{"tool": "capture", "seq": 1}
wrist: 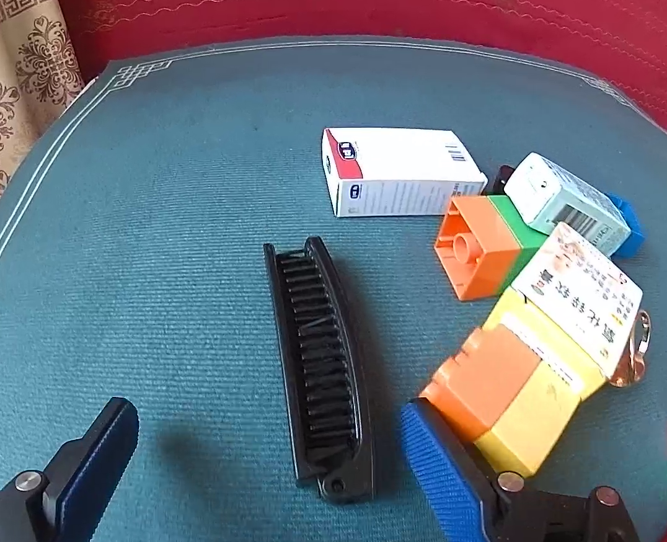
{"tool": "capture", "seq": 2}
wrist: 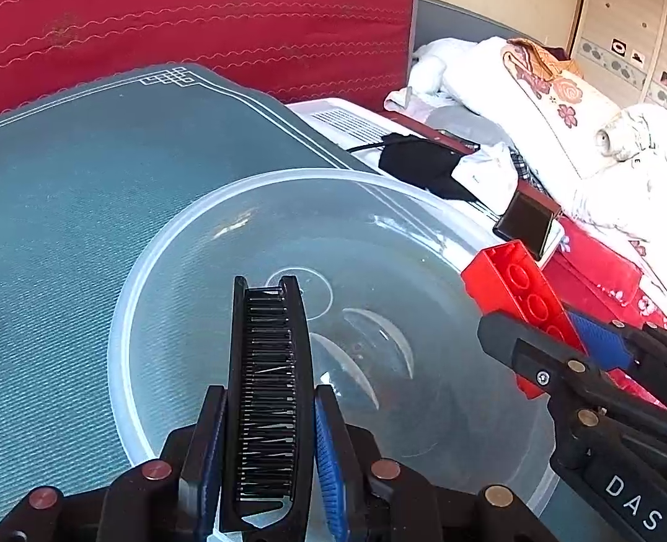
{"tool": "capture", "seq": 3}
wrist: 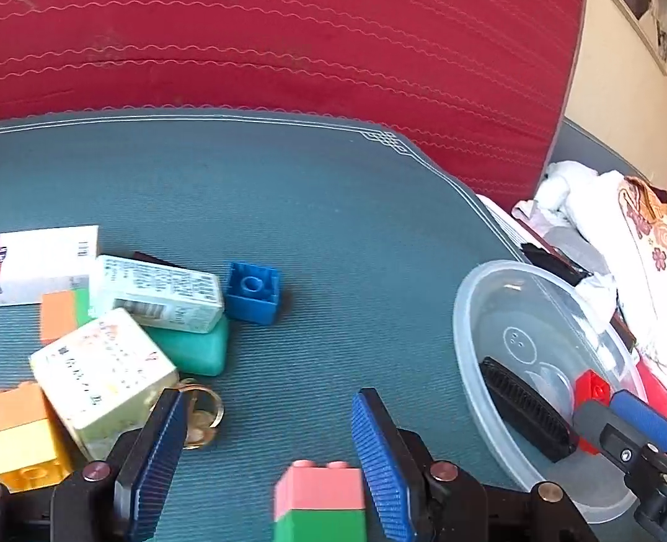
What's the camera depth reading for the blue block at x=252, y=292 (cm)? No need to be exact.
I'd say 22 centimetres.

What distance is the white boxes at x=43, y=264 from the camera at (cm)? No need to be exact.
The depth is 17 centimetres.

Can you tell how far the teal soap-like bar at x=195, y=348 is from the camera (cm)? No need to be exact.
Roughly 18 centimetres.

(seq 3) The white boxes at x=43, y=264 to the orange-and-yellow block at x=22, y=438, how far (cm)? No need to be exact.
Roughly 11 centimetres in a straight line.

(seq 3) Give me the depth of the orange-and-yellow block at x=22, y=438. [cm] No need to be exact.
10 centimetres from the camera.

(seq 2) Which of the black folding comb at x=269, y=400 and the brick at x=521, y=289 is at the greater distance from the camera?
The brick is further away.

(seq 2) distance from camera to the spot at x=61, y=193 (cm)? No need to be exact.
23 centimetres or so.

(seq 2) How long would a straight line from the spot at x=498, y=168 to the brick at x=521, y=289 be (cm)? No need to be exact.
roughly 40 centimetres

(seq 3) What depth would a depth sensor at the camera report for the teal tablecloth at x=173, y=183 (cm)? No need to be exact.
Somewhere near 32 centimetres.

